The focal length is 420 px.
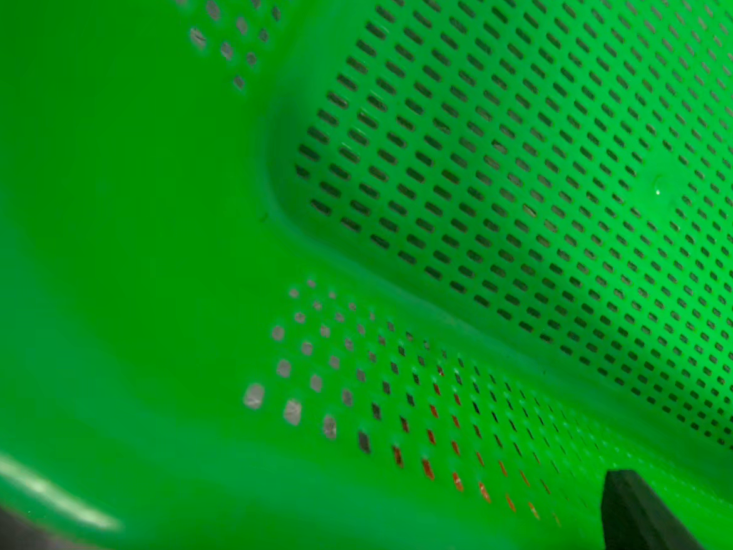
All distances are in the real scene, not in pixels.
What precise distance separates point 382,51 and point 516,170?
0.06 metres

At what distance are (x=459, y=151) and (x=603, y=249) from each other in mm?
72

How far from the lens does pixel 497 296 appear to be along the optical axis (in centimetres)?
15.0

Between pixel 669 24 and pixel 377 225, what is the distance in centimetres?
14.6

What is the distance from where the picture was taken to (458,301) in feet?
0.48

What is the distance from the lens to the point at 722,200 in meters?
0.16

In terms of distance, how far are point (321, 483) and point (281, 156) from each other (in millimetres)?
93

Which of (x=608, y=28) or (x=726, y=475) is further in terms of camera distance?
(x=726, y=475)

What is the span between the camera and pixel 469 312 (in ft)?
0.49

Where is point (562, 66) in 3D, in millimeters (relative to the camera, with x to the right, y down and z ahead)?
(74, -74, 145)

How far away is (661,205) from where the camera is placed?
6.21 inches

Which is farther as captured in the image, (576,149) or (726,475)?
(726,475)

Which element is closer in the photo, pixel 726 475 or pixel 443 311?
pixel 443 311

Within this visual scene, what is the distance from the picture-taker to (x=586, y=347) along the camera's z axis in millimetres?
160

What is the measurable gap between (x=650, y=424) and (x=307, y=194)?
17.6 cm

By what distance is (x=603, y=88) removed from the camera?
0.15 meters

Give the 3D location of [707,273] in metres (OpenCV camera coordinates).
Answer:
(0.159, 0.000, 0.167)

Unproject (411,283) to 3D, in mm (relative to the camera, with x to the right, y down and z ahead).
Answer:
(16, 3, 144)

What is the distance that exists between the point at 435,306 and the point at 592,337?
7.2cm

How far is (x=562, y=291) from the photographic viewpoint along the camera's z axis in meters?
0.15

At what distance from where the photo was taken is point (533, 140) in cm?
14.6
